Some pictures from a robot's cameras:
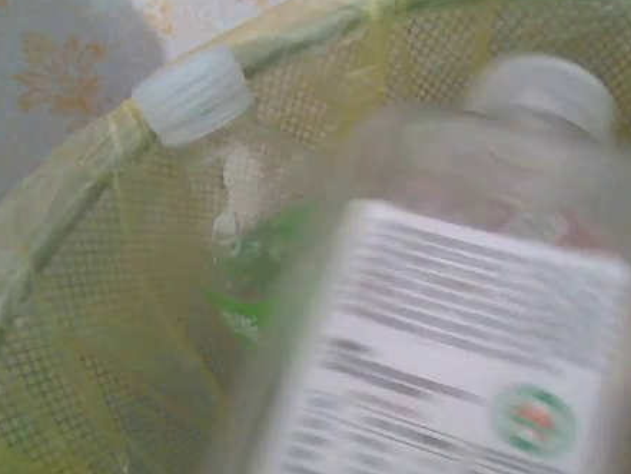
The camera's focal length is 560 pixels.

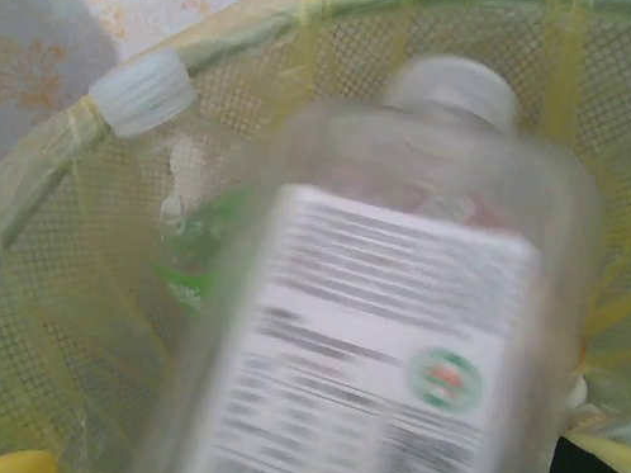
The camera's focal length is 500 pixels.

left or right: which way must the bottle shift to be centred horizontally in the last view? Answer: left
